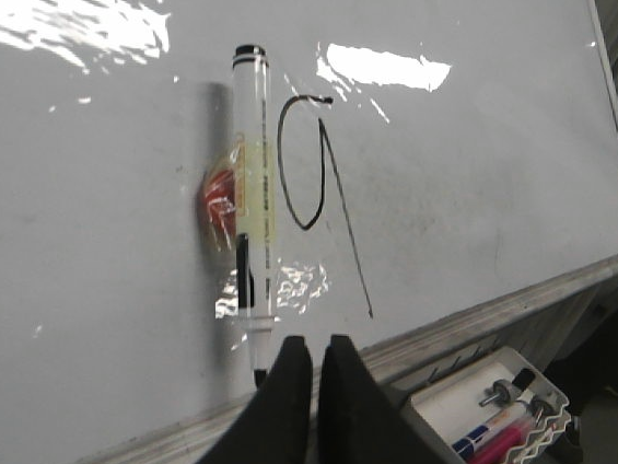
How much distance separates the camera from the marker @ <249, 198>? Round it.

21 centimeters

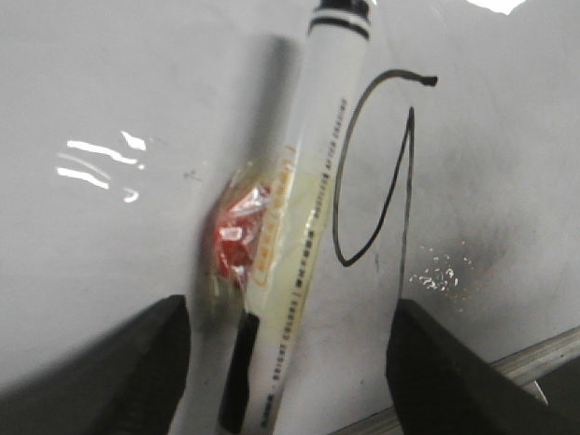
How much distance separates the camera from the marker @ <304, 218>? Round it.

11 centimeters

